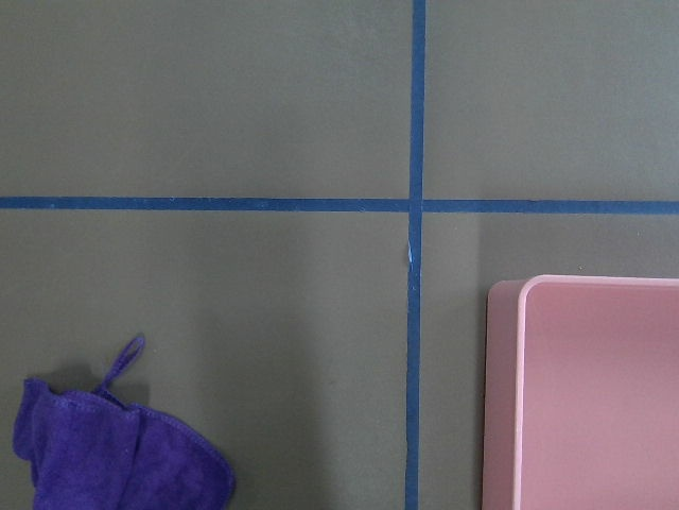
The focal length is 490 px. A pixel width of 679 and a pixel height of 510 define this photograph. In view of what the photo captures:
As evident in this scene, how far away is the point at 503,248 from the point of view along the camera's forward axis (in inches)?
14.95

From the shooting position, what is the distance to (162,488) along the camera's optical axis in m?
0.367

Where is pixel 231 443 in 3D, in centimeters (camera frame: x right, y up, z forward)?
(-8.6, -15.1, 38.9)

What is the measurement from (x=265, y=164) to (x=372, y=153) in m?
0.084

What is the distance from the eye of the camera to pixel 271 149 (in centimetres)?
38.5

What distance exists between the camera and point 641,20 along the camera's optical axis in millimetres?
374

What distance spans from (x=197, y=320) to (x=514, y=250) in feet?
0.832

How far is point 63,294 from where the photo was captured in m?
0.393

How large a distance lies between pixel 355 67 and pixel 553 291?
0.755 ft

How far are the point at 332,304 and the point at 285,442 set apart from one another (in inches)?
4.54

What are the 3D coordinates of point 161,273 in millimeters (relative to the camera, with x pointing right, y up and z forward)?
(-142, -16, 389)

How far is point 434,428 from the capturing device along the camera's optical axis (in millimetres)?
383

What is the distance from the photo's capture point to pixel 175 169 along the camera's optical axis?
388 millimetres

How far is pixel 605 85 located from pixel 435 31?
0.448 feet

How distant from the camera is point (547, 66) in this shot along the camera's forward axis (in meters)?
0.377

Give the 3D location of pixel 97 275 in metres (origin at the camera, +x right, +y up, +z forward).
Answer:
(-0.194, -0.018, 0.391)

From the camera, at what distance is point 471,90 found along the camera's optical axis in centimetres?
37.9

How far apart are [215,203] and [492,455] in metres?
0.277
